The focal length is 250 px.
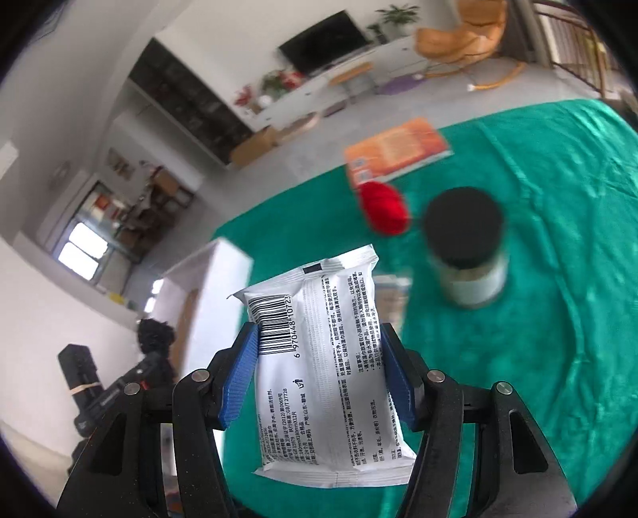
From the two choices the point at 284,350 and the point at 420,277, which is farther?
the point at 420,277

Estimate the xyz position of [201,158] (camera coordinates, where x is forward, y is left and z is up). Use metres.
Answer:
(3.635, 1.964, 1.801)

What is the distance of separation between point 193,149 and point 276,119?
6.284 ft

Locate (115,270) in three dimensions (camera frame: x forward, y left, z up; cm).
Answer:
(376.2, 403.2, -14.1)

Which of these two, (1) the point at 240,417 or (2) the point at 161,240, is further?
(2) the point at 161,240

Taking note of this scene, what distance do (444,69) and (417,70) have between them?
45.1cm

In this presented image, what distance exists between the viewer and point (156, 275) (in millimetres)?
2957

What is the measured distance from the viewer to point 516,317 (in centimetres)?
20.2

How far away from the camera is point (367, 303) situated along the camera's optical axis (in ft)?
0.369

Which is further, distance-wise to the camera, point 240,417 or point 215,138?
point 215,138

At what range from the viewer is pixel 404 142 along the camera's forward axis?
42.9 centimetres

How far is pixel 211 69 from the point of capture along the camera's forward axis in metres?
2.105

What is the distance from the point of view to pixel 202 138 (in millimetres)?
2904

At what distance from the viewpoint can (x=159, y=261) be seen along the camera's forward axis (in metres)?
3.176

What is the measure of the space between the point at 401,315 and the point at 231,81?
324.4 cm

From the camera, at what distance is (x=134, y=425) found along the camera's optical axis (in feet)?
0.153

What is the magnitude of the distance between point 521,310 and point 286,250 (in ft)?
1.405

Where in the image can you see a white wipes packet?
[322, 358]

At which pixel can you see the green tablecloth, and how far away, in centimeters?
(519, 318), 19.8 centimeters
